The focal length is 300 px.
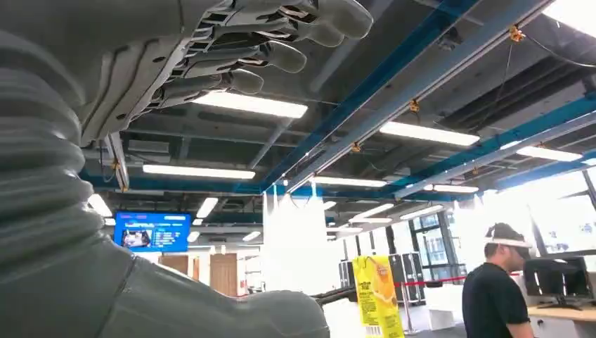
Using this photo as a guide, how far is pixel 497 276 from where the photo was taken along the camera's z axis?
4.678ft

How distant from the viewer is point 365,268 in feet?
1.531

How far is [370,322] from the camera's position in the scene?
1.452 ft

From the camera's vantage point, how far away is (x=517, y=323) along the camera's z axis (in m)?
1.278

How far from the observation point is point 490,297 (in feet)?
4.589

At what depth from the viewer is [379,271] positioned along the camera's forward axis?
47.0 centimetres

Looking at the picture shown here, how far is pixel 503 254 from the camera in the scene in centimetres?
154.2

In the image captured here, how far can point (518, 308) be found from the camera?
131.1cm
